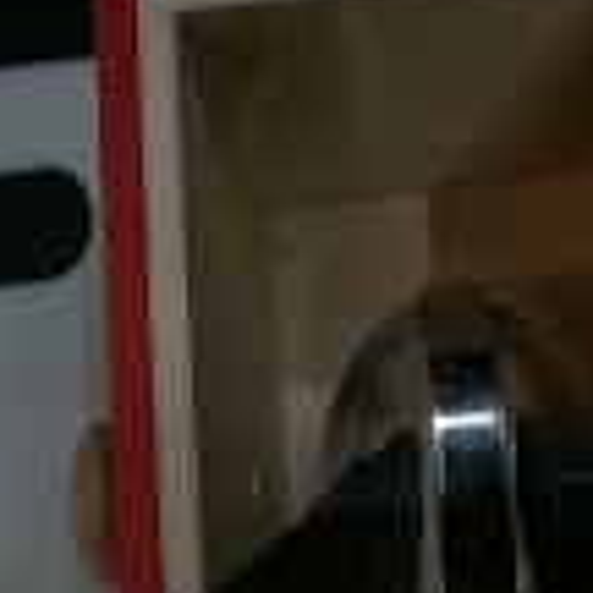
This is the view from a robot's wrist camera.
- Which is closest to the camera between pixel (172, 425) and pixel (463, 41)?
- Pixel (172, 425)
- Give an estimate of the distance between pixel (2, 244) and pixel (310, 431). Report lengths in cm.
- 8.6 centimetres
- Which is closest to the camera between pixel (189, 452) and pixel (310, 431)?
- Pixel (189, 452)
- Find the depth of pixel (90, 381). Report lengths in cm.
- 22.2 centimetres
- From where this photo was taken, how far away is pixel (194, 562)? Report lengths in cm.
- 12.1 centimetres
